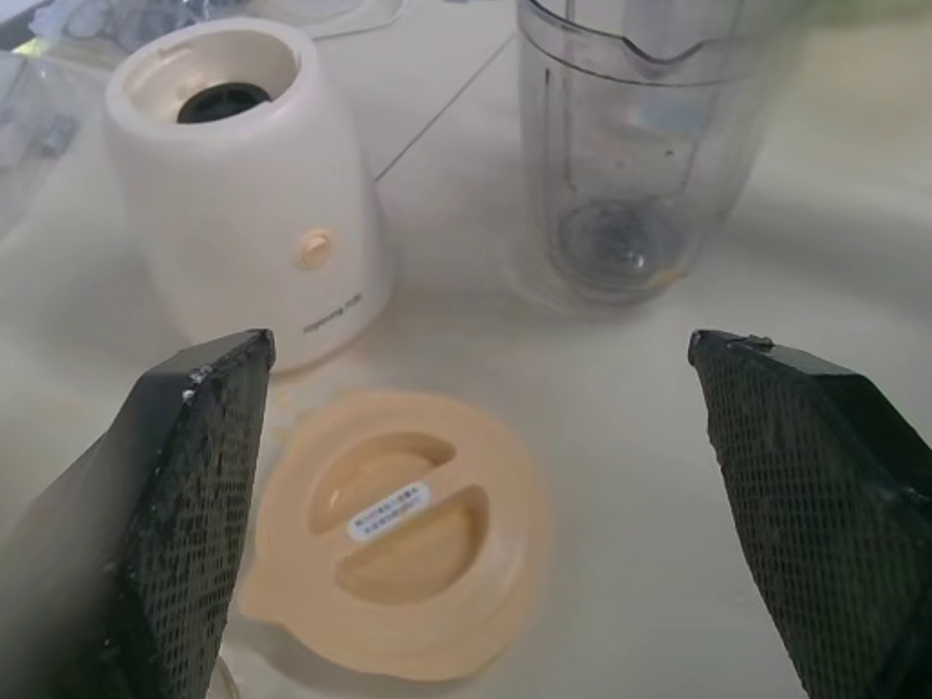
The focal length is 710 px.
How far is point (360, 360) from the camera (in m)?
0.39
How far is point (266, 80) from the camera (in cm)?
34.8
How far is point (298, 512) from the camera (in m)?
0.30
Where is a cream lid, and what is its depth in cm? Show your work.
Position in the image: (403, 535)
Opposite edges: (370, 671), (432, 396)
Apparent size = √((432 - 370)² + (671 - 396)²) = 282 px
Real size ≈ 12.3 cm
Distance from the camera = focal length × real size / apparent size = 710 × 12.3 / 282 = 31.0 cm
